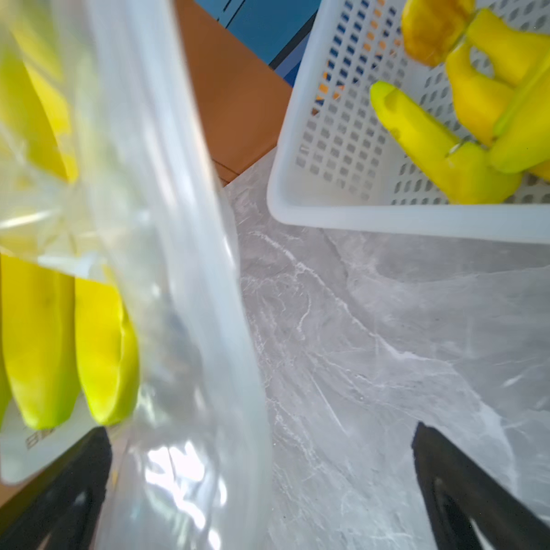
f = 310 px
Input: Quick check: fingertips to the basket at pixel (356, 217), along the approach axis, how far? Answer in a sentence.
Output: The fingertips would draw even with the basket at pixel (356, 217) after a forward move of 10.8cm.
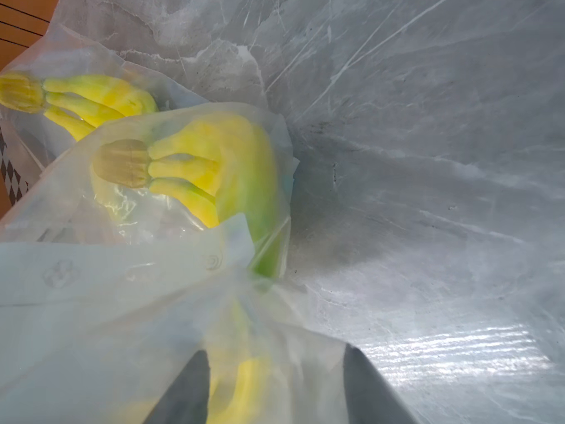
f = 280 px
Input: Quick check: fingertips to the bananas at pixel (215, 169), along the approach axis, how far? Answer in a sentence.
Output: The fingertips would draw even with the bananas at pixel (215, 169) after a forward move of 9.9cm.
